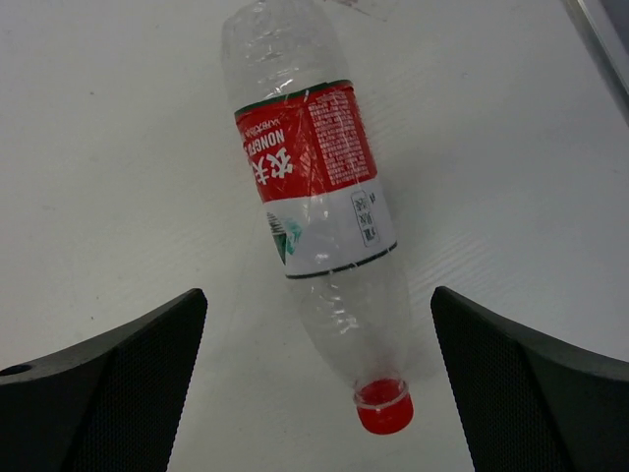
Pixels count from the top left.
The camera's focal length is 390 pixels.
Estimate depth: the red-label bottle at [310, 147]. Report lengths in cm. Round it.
17

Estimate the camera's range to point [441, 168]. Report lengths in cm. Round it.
23

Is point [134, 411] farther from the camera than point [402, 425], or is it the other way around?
point [402, 425]

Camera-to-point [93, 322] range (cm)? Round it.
27

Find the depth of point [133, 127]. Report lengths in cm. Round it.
24

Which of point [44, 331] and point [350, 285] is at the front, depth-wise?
point [350, 285]

